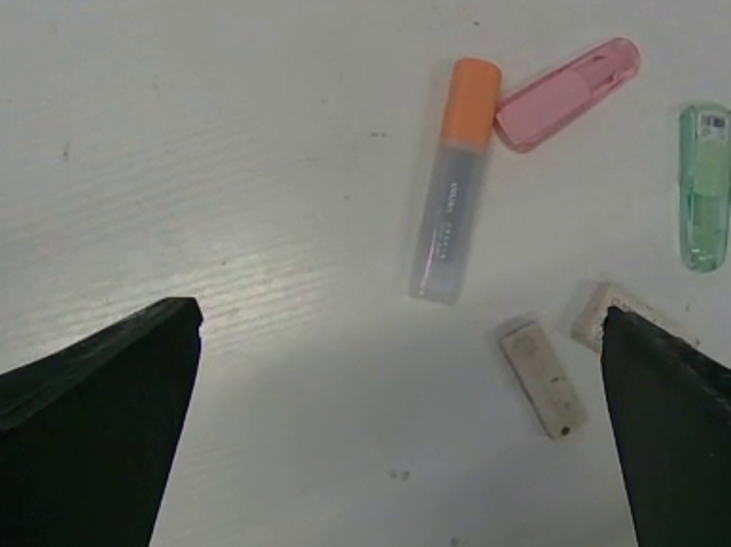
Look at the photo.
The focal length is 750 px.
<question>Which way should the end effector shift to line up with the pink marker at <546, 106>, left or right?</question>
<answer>Right.</answer>
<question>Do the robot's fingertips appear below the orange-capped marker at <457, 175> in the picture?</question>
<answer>Yes.</answer>
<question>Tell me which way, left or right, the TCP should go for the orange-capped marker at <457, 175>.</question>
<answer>Right.</answer>
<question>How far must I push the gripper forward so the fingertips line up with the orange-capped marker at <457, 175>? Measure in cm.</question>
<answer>17.1 centimetres.</answer>
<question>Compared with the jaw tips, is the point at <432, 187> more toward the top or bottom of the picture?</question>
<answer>Top.</answer>
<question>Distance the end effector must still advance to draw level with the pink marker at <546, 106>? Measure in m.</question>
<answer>0.197 metres.</answer>
